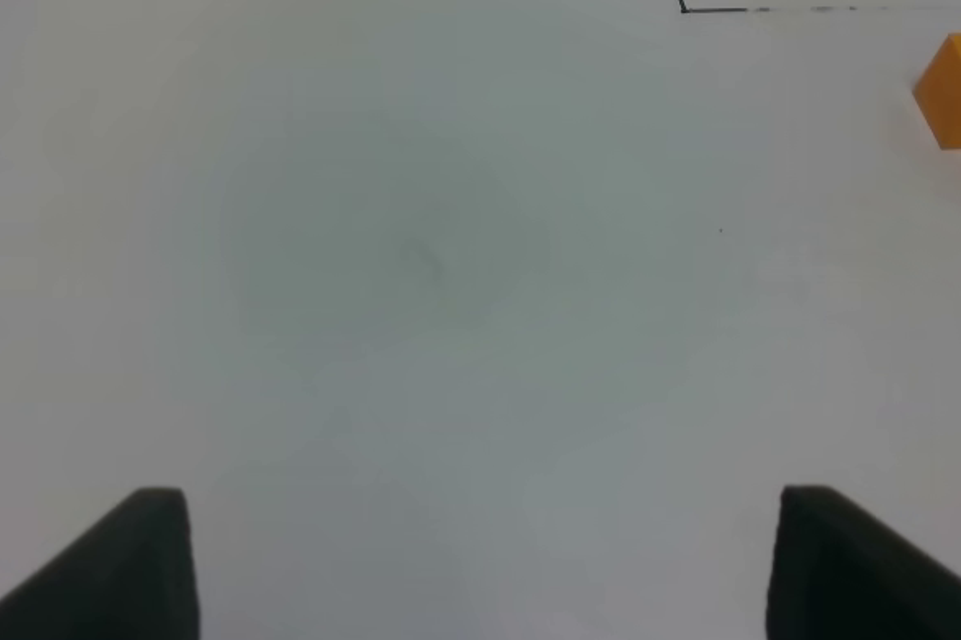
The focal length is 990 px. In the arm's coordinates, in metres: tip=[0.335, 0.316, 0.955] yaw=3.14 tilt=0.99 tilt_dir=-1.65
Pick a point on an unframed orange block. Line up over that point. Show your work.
Unframed orange block: at (951, 90)
Going straight down, the gripper lands: below the picture
Error right in the picture ≈ 0.250 m
Error up in the picture ≈ 0.284 m
Picture right, in the arm's axes = (cos(yaw), sin(yaw)) = (cos(3.14), sin(3.14)) = (-1.000, 0.002)
Picture up, in the arm's axes = (-sin(yaw), cos(yaw)) = (-0.002, -1.000)
Move = error right × picture right + error up × picture up = 0.250 × (-1.000, 0.002) + 0.284 × (-0.002, -1.000) = (-0.251, -0.283) m
New position = tip + move = (0.335, 0.316) + (-0.251, -0.283) = (0.084, 0.033) m
Distance to move = √((-0.251)² + (-0.283)²) = 0.378 m
Lined up already (within 0.02 m)? 0.378 ≥ 0.02, so no
